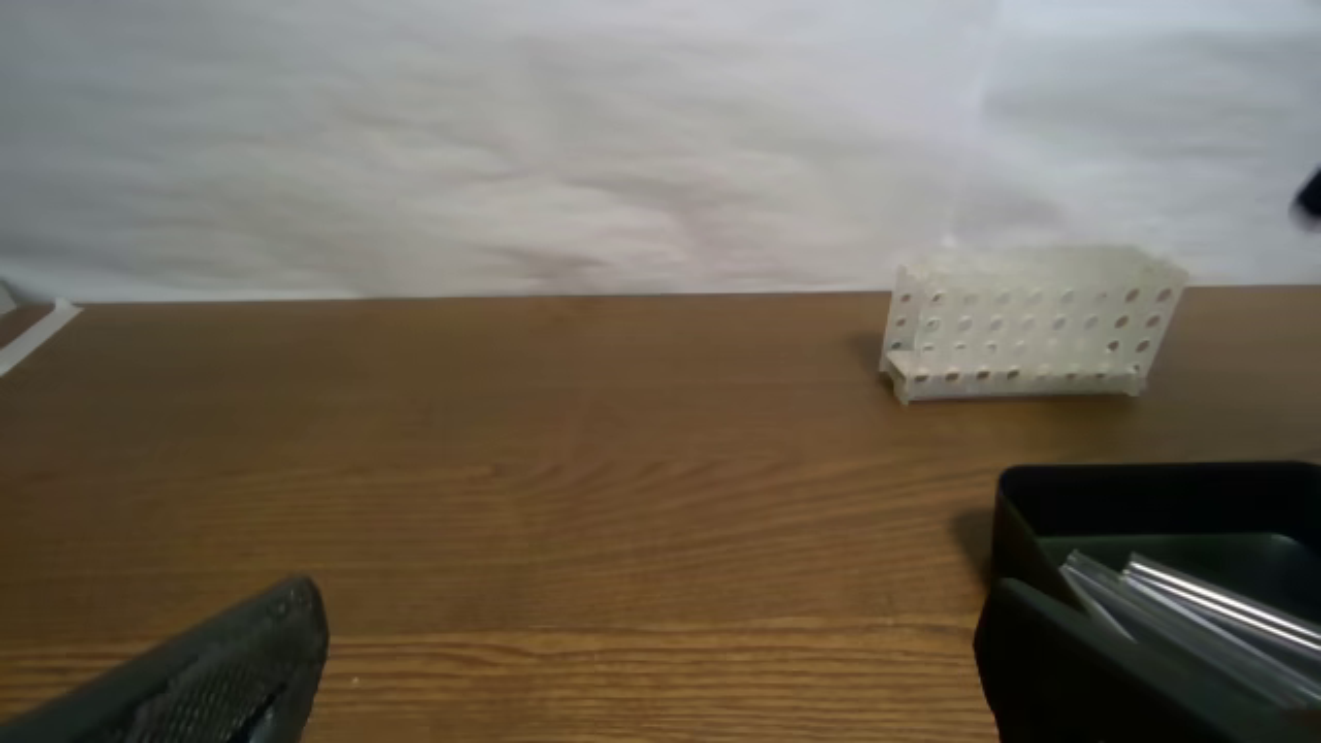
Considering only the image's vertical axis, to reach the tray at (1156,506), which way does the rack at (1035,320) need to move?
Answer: down
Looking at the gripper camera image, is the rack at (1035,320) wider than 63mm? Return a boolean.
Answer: True
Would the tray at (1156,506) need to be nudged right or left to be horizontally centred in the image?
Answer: left
